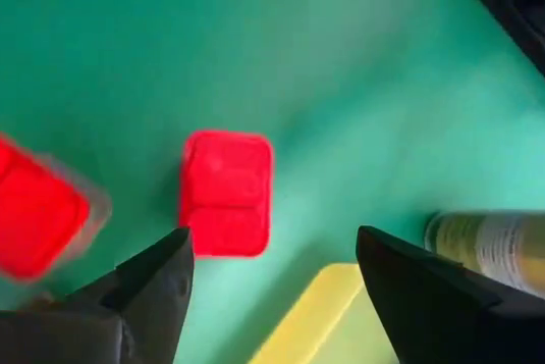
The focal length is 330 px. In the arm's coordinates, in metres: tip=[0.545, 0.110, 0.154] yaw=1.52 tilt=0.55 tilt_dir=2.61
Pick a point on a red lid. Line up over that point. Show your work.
Red lid: at (7, 210)
Going straight down, the gripper lands at: (234, 235)
Error right in the image ≈ -0.107 m
Error up in the image ≈ 0.012 m
Image right, in the arm's axes = (cos(yaw), sin(yaw)) = (cos(1.52), sin(1.52)) = (0.051, 0.999)
Image up, in the arm's axes = (-sin(yaw), cos(yaw)) = (-0.999, 0.051)
Move = error right × image right + error up × image up = -0.107 × (0.051, 0.999) + 0.012 × (-0.999, 0.051) = (-0.017, -0.106) m
Goal = tip + move = (0.545, 0.110) + (-0.017, -0.106) = (0.528, 0.004) m
Distance to move = √((-0.017)² + (-0.106)²) = 0.107 m
Lined up before moving (within 0.02 m)? 0.107 ≥ 0.02, so no
